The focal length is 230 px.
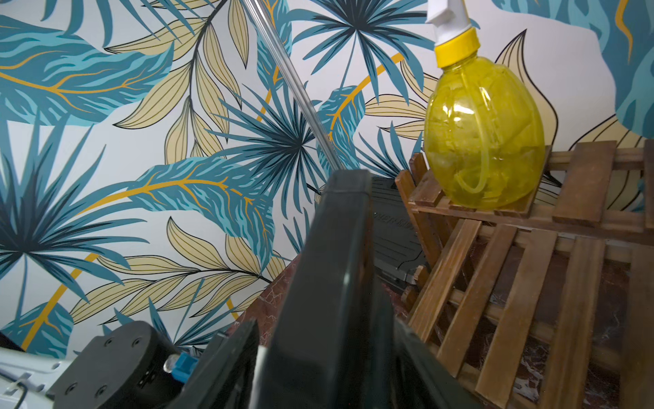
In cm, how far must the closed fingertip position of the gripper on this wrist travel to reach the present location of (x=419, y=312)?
25.9

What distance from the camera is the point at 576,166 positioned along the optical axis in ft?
0.673

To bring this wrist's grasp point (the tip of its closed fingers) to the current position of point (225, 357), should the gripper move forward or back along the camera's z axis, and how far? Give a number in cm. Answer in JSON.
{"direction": "back", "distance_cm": 2.6}

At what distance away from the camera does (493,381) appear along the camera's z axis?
221mm

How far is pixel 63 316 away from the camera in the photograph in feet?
1.777

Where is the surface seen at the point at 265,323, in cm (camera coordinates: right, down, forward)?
(-15.6, 31.6, 63.7)

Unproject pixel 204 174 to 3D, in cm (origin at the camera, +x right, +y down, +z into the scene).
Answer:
(-33.6, -7.2, 66.1)

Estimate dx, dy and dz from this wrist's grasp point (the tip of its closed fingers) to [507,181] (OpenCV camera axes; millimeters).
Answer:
(160, -66, 102)

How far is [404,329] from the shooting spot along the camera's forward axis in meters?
0.076

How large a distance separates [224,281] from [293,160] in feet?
1.432

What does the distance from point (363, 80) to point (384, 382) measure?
24.28 inches

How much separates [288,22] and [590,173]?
2.305ft

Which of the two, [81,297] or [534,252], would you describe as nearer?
[534,252]

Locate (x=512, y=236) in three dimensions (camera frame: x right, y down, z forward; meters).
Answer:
(0.263, 0.045, 0.316)

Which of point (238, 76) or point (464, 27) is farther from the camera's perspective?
point (238, 76)

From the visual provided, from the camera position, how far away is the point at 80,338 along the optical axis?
0.564 meters

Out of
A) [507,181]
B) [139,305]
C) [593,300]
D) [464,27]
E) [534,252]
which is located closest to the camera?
[464,27]

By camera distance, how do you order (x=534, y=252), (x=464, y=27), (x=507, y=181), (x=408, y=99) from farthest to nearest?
(x=408, y=99), (x=534, y=252), (x=507, y=181), (x=464, y=27)

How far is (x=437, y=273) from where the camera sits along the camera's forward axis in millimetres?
332

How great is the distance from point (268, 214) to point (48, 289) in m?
0.534

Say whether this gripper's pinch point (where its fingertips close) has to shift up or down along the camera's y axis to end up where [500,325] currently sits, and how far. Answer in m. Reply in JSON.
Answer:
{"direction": "down", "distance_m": 0.076}

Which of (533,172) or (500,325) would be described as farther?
(500,325)

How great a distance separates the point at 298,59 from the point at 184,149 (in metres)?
0.417

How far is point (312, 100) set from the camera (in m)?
0.772

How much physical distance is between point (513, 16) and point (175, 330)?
0.996m

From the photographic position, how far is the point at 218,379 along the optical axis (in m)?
0.063

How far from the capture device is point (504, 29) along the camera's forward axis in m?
0.344
